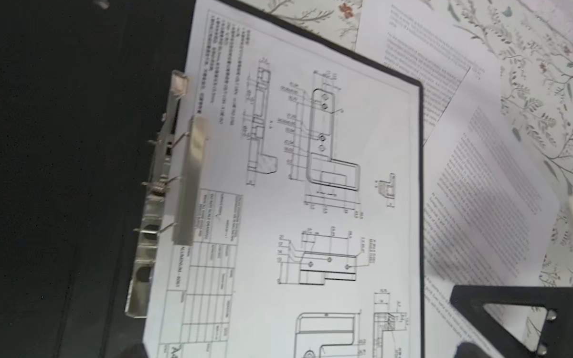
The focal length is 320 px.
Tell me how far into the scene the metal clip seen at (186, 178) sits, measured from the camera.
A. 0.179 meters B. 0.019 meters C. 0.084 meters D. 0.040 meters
A

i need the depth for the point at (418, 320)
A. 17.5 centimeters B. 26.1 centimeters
B

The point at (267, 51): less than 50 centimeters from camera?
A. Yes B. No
A

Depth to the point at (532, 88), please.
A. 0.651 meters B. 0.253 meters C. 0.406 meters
C

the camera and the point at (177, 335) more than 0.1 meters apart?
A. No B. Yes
B

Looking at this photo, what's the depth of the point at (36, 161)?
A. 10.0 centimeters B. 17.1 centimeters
B

